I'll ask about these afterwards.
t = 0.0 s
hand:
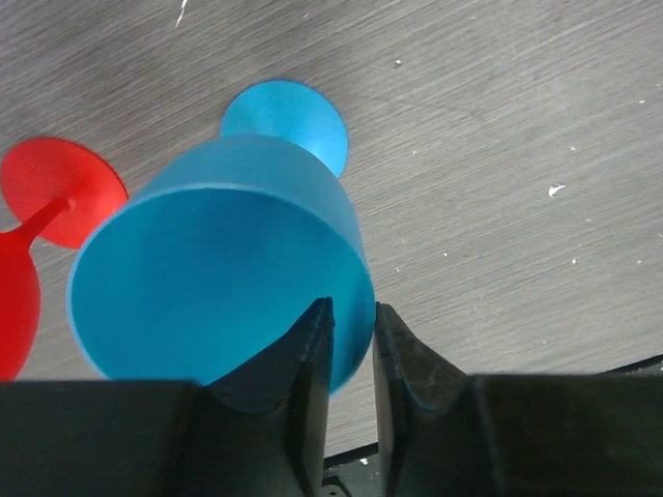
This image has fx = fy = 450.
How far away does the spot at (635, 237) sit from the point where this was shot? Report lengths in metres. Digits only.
0.299

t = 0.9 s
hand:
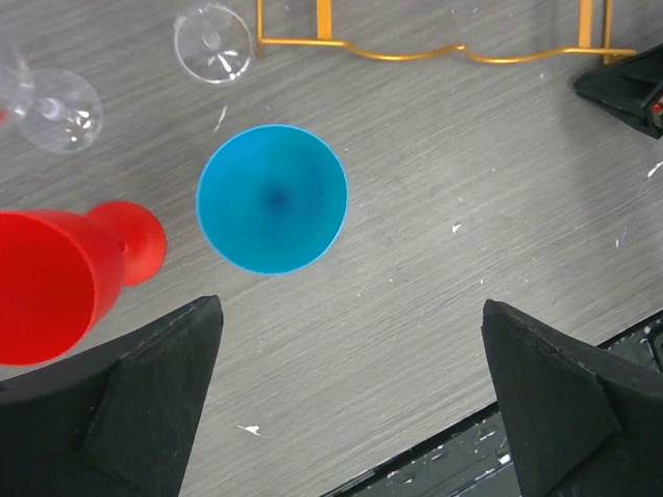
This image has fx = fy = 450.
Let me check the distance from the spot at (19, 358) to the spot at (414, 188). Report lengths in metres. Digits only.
0.327

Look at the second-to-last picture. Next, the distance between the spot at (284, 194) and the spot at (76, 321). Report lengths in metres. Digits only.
0.070

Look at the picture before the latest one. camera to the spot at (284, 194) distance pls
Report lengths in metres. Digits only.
0.110

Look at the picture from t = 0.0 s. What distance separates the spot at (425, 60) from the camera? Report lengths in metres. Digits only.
0.242

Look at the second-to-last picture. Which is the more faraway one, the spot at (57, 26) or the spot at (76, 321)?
spot at (57, 26)

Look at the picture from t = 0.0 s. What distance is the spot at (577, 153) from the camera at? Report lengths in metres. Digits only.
0.268

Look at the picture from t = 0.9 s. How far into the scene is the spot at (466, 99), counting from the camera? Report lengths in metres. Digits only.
0.422

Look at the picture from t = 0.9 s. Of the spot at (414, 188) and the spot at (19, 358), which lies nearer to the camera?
spot at (19, 358)

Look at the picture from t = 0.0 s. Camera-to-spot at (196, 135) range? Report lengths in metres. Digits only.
0.265

